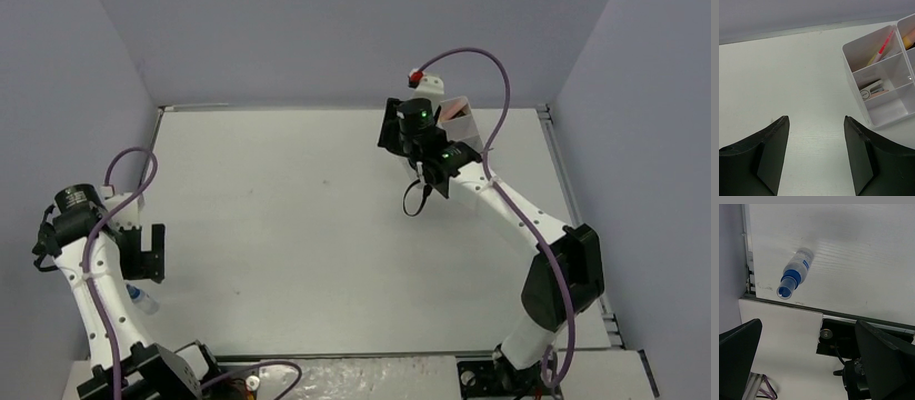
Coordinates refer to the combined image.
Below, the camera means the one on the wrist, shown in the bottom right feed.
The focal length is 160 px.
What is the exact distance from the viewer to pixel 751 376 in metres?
0.50

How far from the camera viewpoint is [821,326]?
36.3 centimetres

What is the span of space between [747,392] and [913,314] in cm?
48.2

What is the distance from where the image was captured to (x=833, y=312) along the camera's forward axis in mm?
343

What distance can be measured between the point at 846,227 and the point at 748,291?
0.25 m

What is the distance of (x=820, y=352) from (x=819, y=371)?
0.09 metres

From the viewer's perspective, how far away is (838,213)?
0.792 ft

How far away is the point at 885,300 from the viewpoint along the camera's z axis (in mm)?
309

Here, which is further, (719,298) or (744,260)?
(744,260)

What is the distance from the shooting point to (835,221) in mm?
247

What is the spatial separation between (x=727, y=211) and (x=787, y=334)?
271 mm

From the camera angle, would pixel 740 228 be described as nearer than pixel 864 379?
No

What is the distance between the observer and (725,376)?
89 millimetres

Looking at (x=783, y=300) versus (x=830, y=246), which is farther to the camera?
(x=783, y=300)

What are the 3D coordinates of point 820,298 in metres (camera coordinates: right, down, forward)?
(0.008, -0.007, 0.325)

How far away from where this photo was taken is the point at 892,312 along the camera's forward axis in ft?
1.05

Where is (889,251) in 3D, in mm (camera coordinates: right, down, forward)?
(118, -81, 261)
